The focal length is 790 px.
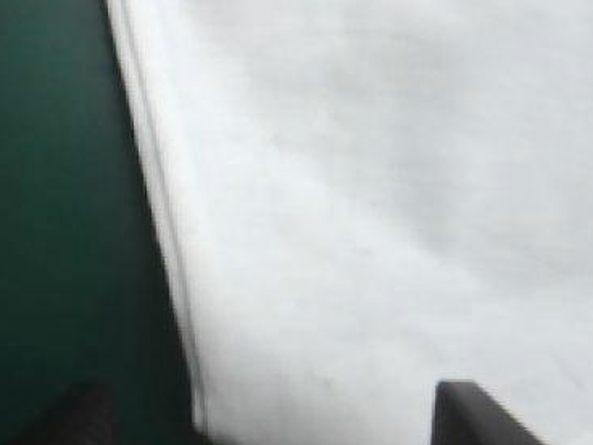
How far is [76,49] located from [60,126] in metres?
0.014

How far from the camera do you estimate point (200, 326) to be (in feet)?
0.498

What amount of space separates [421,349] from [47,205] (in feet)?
0.264

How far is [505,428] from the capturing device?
10.0 cm

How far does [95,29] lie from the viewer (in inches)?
5.63

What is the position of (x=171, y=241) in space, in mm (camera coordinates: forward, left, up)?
(149, 24, -4)

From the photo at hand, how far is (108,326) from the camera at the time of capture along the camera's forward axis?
0.148m

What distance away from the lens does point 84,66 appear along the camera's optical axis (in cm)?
14.3

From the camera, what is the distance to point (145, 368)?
15.1cm

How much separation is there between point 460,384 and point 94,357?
70mm

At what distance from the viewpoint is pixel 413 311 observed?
0.545ft

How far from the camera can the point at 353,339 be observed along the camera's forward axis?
0.532 feet

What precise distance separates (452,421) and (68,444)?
0.162 feet

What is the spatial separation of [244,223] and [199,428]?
0.041m

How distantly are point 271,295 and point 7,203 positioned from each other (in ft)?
0.171

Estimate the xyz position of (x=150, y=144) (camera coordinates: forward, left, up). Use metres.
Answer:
(0.147, 0.027, 0.014)

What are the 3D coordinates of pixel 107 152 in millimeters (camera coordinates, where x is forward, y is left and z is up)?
(145, 35, 13)

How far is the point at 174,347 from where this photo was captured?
0.152 m
